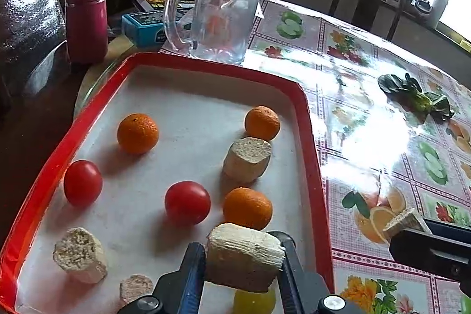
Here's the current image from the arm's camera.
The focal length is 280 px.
Q1. Ignore everything else; how wide is the tomato seen at (x=186, y=198), in mm? Format: JSON
A1. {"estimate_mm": 31}

Q2. How long would a straight line from the red-rimmed white tray seen at (x=199, y=102) to the tomato seen at (x=186, y=198) be, in mm? Format: JSON
A2. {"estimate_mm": 149}

